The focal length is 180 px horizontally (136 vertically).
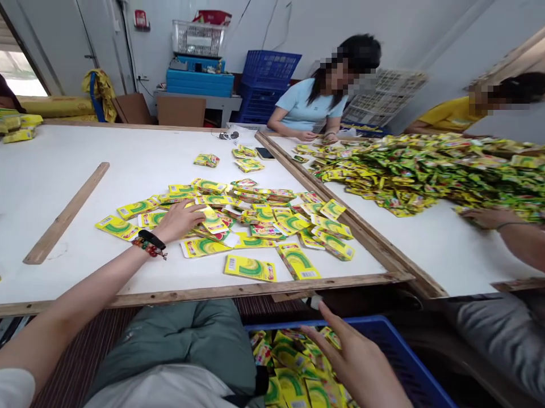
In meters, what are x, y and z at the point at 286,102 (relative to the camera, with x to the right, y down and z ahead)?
(0.067, -0.826, 1.213)

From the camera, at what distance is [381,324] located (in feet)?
2.496

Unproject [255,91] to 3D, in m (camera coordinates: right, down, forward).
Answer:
(-0.209, -1.752, 2.162)

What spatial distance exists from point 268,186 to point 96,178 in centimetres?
64.5

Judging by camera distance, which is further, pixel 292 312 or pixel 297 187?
pixel 292 312

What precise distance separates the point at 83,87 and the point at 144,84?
4.032ft

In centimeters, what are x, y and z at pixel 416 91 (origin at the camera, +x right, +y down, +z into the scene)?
(170.9, -194.9, 322.5)

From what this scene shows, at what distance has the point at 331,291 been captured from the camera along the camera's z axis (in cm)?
116.0

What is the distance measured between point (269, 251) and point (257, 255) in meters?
0.041

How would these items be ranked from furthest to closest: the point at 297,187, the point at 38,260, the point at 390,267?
1. the point at 297,187
2. the point at 390,267
3. the point at 38,260

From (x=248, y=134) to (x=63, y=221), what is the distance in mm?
1101

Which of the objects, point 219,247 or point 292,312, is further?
point 292,312

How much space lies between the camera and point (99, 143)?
0.610 metres

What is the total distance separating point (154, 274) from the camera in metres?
0.314

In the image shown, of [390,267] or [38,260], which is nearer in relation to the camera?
[38,260]

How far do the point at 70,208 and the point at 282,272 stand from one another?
0.594 m

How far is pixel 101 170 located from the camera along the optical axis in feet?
1.538

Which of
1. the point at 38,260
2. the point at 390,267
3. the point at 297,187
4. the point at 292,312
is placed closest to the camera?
the point at 38,260

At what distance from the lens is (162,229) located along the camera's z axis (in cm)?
30.0

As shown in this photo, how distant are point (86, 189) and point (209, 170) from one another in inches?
18.11

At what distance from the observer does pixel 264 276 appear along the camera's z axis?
415 millimetres

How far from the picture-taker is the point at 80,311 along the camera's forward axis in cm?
16.7

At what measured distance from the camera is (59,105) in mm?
992
